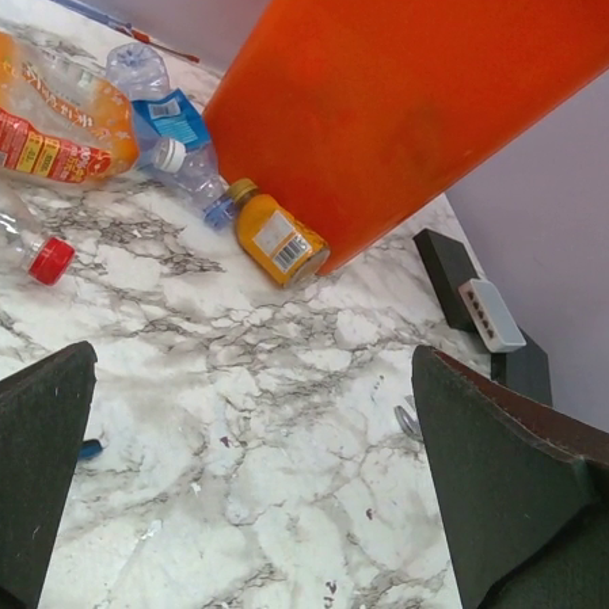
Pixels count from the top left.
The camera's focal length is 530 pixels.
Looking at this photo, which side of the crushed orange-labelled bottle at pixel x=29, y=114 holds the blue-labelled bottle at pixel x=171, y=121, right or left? right
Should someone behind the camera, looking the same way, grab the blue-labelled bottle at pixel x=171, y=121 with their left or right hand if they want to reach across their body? right
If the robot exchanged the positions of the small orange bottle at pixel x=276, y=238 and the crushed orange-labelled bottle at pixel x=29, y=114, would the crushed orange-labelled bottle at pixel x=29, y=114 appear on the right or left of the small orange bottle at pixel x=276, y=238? right
